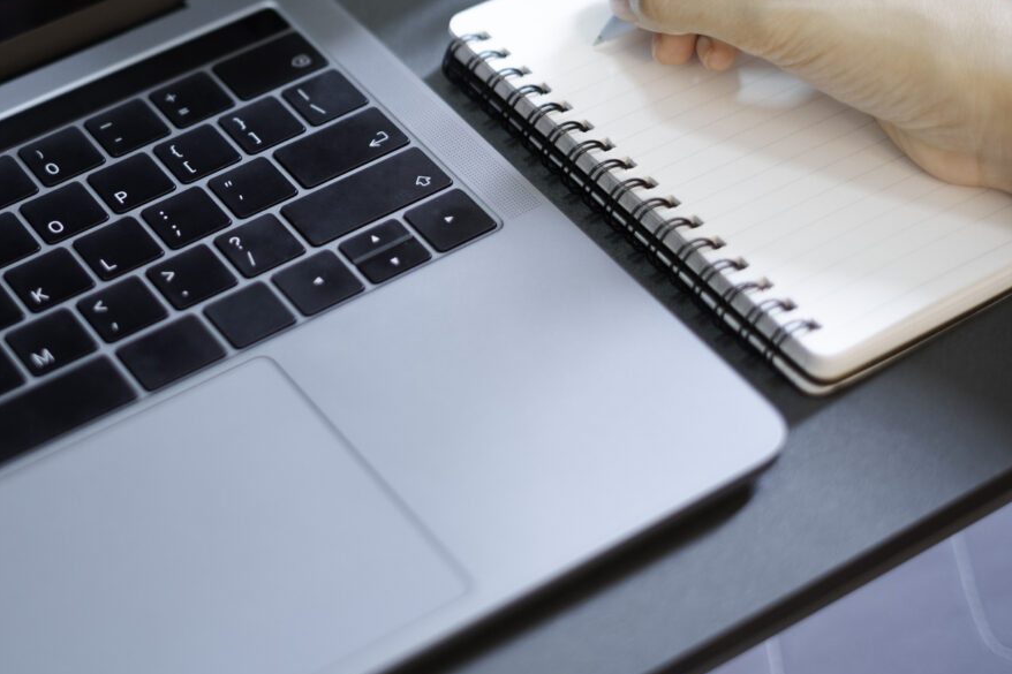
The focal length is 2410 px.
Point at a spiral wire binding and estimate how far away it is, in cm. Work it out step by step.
Position in the image: (621, 191)
Opposite edges: (452, 43), (792, 337)
Apparent size = sqrt((792 - 452)^2 + (337 - 43)^2) = 449 px
Real size: about 10.8 cm
Depth = focal length * real size / apparent size = 2410 * 10.8 / 449 = 58.0 cm
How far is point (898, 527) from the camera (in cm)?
52.2
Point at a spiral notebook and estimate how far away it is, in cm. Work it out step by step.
Position in the image: (747, 181)
Opposite edges: (455, 22), (981, 303)
Apparent size = sqrt((981 - 455)^2 + (303 - 22)^2) = 596 px
Real size: about 14.2 cm
Depth = focal length * real size / apparent size = 2410 * 14.2 / 596 = 57.4 cm
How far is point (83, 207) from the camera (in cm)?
58.1
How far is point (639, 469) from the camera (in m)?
0.520
